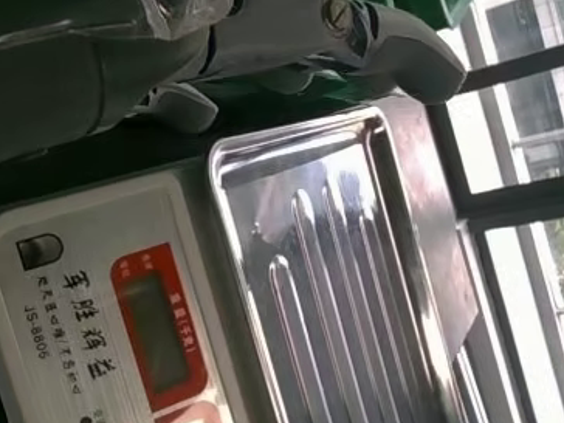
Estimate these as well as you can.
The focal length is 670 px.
[INFO] the scale at (248, 347) z distance from camera: 31.1 cm
[INFO] pixel (388, 157)/pixel (143, 189) farther from lens: Pixel (388, 157)
[INFO] camera range to pixel (416, 281): 49.1 cm
